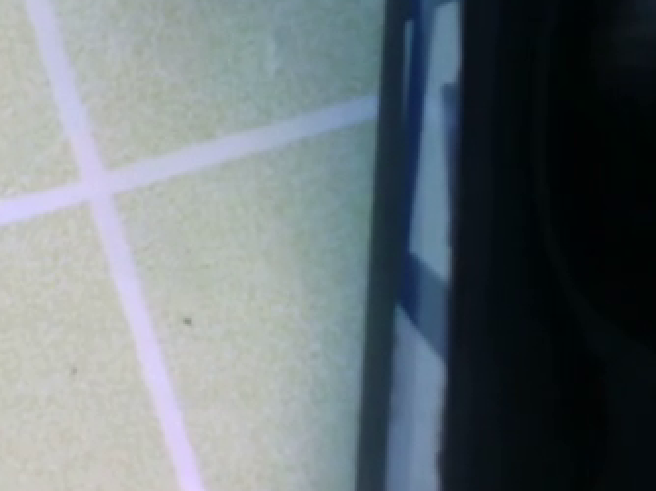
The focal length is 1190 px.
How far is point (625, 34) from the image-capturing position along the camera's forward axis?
0.443 feet

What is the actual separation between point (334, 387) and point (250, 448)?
1.3 cm

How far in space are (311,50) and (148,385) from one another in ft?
0.146

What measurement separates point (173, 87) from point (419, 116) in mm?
31

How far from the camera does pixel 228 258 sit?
142 mm

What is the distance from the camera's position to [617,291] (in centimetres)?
13.8

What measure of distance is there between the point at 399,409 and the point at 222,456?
24 mm

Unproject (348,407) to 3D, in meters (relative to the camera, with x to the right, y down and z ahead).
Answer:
(0.003, 0.020, 0.145)

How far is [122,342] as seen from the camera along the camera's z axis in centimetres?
14.2

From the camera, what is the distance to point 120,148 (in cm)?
14.0

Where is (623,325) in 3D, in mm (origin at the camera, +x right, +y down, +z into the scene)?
(34, 9, 138)

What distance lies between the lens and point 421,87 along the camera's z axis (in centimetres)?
12.6

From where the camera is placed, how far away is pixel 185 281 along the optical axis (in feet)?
0.465

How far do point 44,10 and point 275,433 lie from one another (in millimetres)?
57

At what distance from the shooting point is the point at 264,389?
144 millimetres

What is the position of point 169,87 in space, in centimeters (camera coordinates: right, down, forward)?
(-1.8, -1.8, 13.9)

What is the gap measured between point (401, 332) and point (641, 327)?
1.12 inches

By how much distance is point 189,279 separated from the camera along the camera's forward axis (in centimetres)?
14.2
